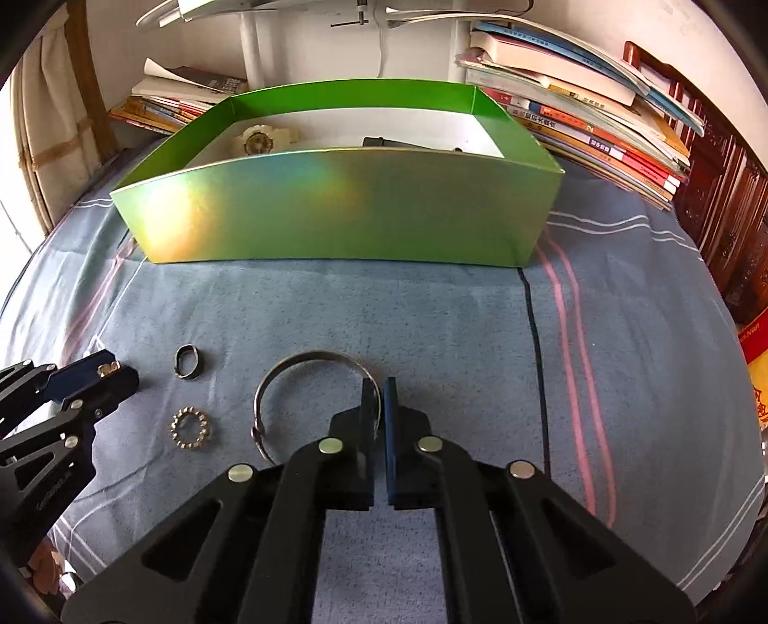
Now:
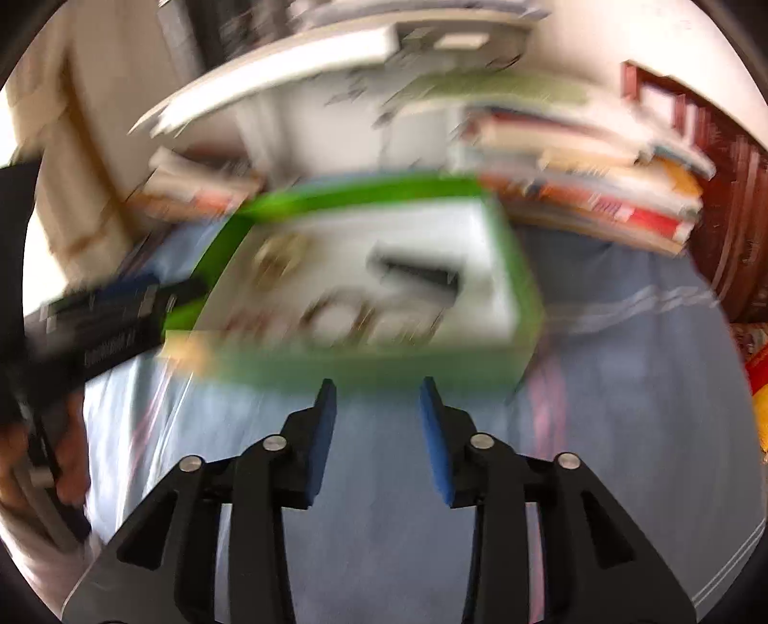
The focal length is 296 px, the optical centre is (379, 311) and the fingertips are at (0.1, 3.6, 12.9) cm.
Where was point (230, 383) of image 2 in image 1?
[190, 260]
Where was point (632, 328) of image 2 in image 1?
[630, 241]
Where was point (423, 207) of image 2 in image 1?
[419, 109]
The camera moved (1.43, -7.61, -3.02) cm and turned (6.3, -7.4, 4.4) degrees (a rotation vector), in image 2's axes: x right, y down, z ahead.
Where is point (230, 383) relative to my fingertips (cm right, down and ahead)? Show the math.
In image 1: (190, 260)
Lens distortion: too large to triangulate
Estimated depth ≈ 22.7 cm
Right of the camera ≈ -12.9 cm
Down from the camera ≈ 6.2 cm
Offset = (right, down, depth) - fingertips = (-12.9, 6.2, 22.7) - (0.1, 3.6, 12.9) = (-13.0, 2.6, 9.8) cm
Between the fingers? no
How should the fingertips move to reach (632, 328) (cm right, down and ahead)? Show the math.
In image 1: (630, 241)
Lens distortion: too large to triangulate
Estimated depth ≈ 19.2 cm
Right of the camera ≈ 22.6 cm
Down from the camera ≈ 1.4 cm
Offset = (right, down, depth) - fingertips = (22.6, 1.4, 19.2) - (0.1, 3.6, 12.9) = (22.5, -2.2, 6.3) cm
Between the fingers? no
